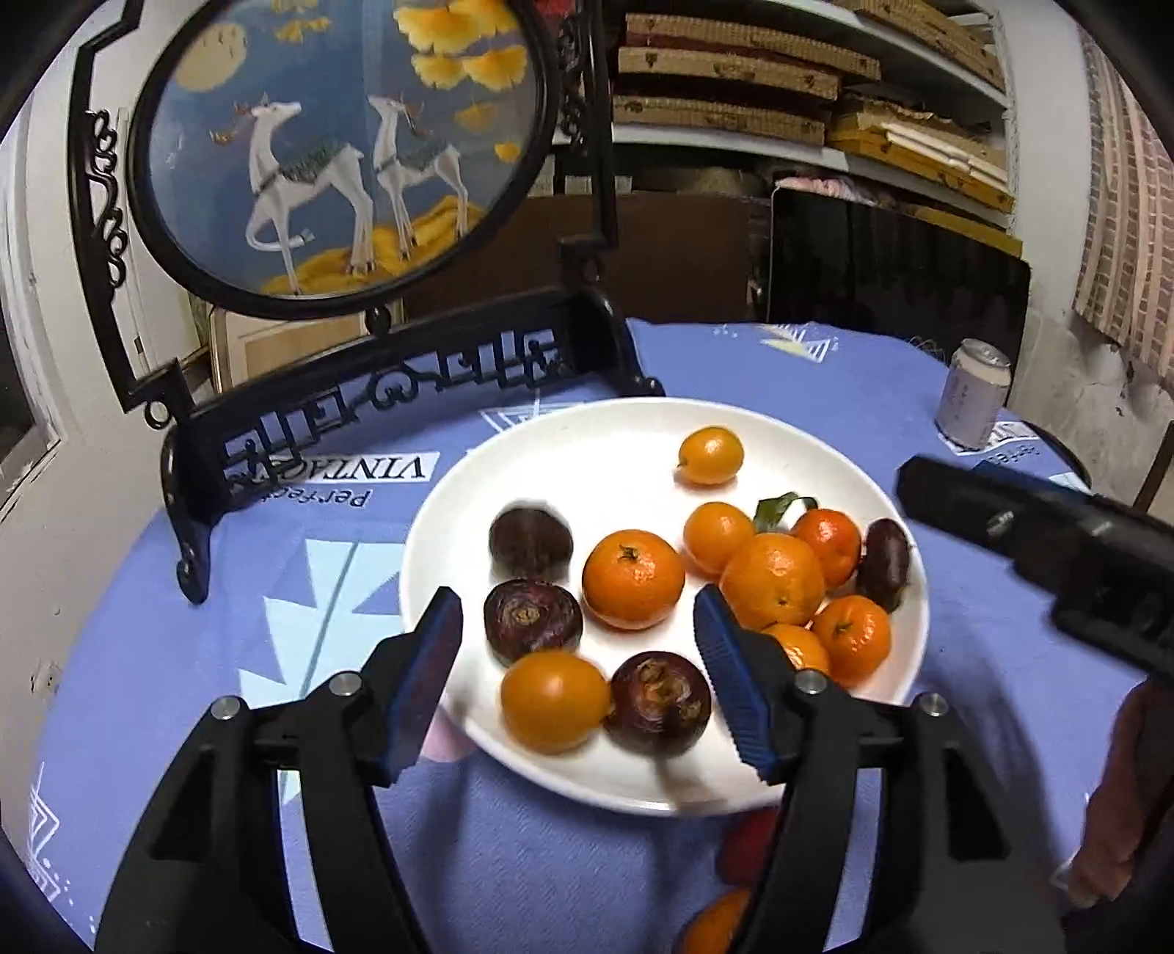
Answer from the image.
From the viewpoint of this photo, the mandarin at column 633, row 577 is 17.7 cm away.
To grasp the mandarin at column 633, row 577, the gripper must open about 4.1 cm.
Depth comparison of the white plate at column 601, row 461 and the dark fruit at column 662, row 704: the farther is the white plate.
